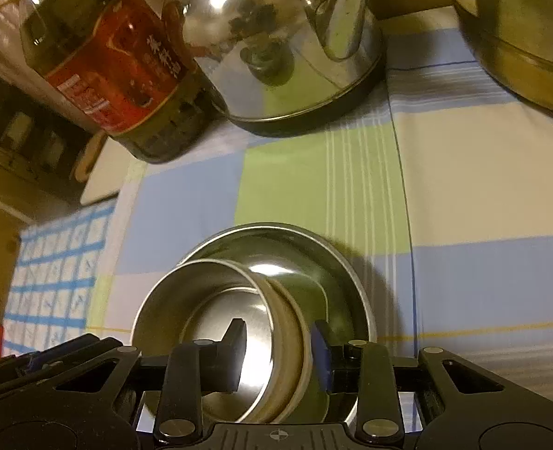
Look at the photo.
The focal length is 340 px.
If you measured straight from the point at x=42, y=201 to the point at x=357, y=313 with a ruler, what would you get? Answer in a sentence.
Taking depth into account, the point at x=42, y=201 and the point at x=357, y=313 are 204.9 cm apart.
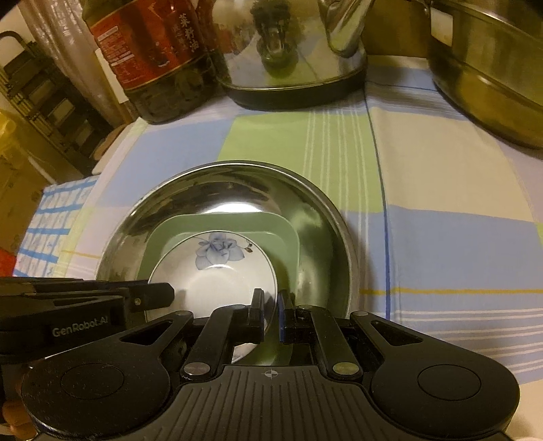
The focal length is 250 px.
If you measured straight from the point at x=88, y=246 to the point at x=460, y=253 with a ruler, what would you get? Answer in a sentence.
Taking depth into account, the point at x=88, y=246 and the point at x=460, y=253 are 39.1 cm apart.
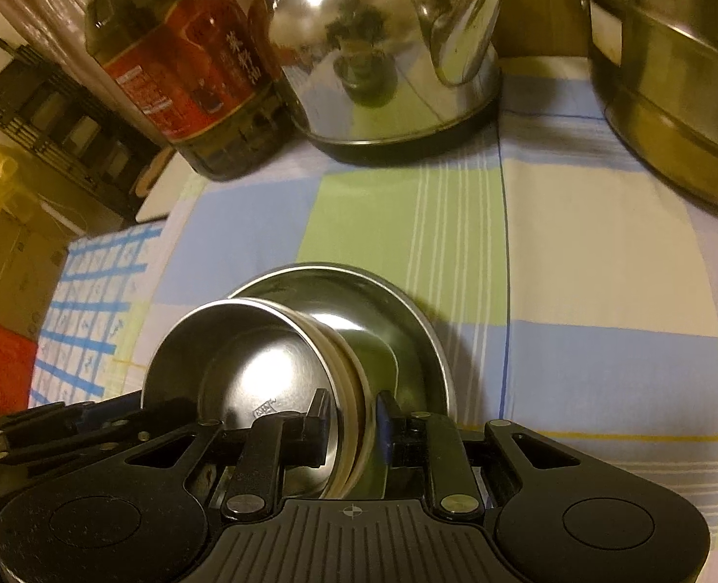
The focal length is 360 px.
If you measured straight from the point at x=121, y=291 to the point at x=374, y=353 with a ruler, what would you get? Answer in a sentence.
Taking depth into account, the point at x=121, y=291 and the point at x=374, y=353 are 94.3 cm apart.
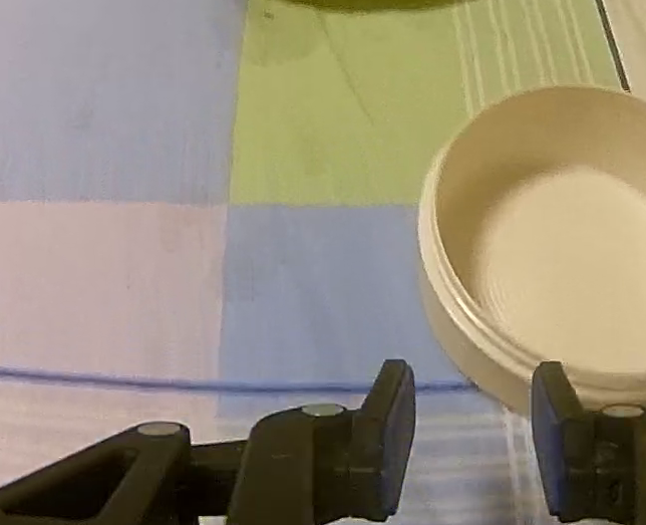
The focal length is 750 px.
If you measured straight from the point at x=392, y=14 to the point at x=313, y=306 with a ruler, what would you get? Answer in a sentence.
Taking depth into account, the point at x=392, y=14 and the point at x=313, y=306 are 15.6 cm apart.
